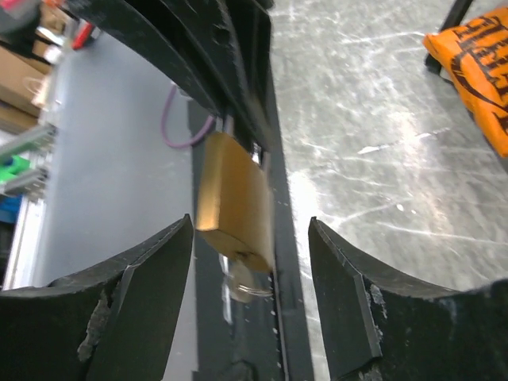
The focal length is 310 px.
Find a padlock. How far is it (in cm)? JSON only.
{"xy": [233, 218], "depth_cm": 13.6}
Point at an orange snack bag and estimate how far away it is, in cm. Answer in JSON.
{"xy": [471, 49], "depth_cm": 33.2}
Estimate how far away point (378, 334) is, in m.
0.062
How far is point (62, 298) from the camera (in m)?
0.057
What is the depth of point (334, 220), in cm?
39.7
